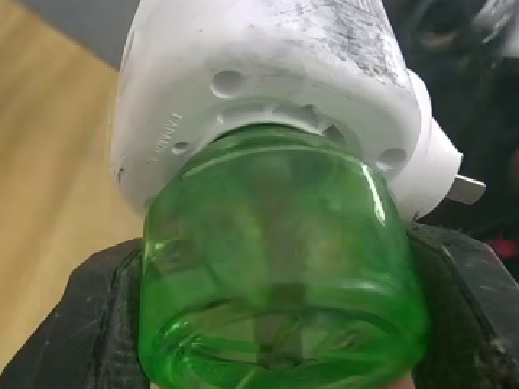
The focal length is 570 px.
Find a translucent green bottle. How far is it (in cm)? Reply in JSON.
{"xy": [281, 295], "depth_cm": 7.1}
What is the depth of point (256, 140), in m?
0.087
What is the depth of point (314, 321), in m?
0.075
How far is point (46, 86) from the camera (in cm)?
49.7
